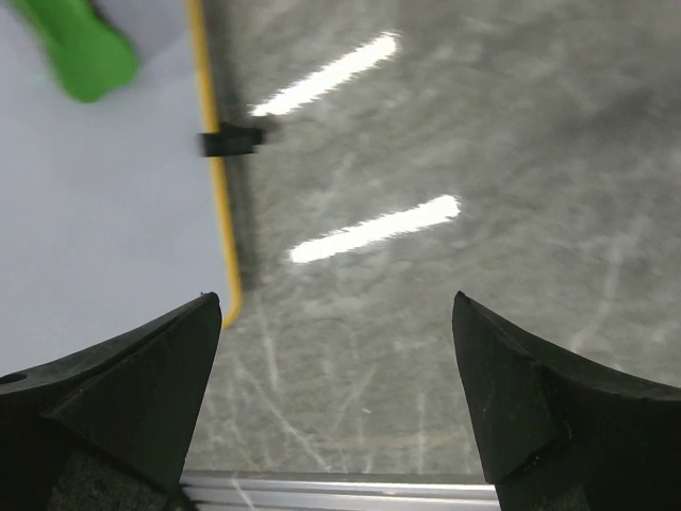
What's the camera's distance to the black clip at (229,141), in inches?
Around 9.3 inches

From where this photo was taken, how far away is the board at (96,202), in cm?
Around 24.0 centimeters

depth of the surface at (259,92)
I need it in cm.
Around 24.3 centimeters

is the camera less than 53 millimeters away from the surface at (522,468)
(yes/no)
No

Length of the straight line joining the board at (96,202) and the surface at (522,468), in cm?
Around 25.0 centimeters

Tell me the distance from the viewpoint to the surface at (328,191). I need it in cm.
Around 25.7 centimeters

